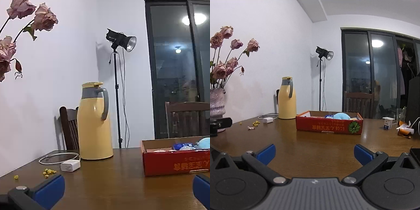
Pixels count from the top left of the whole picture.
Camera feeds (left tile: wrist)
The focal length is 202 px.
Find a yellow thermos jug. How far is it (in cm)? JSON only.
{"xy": [94, 121], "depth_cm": 77.2}
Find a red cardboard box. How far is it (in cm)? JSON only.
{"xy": [194, 160], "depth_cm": 55.1}
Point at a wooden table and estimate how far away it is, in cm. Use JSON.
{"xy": [130, 197], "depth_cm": 43.7}
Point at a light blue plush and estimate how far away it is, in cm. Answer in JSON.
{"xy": [208, 142], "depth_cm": 60.2}
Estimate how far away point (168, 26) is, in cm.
227.2
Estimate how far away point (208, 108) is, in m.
1.523
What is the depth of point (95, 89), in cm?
78.3
